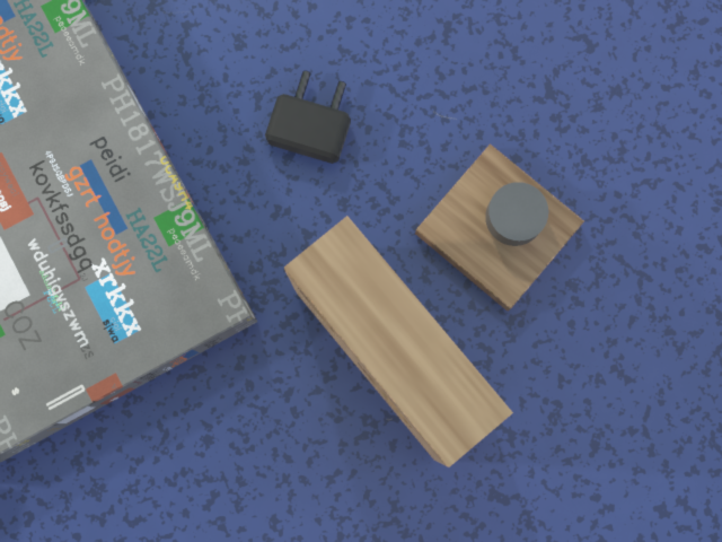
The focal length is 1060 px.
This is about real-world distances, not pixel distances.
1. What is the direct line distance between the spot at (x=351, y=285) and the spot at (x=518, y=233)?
10.4cm
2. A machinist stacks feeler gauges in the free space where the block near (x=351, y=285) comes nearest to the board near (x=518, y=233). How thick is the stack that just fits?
3.0cm
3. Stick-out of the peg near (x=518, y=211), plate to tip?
1.5cm
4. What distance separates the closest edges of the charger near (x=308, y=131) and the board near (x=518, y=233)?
5.3cm
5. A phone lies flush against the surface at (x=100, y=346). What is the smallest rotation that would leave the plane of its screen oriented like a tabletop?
0 degrees
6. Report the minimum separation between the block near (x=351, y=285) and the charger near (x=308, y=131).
4.4cm
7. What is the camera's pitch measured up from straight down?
8 degrees
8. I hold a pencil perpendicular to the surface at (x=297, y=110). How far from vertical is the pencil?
0 degrees
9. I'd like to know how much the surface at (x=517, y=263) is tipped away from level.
0 degrees
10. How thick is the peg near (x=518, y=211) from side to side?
2.9cm
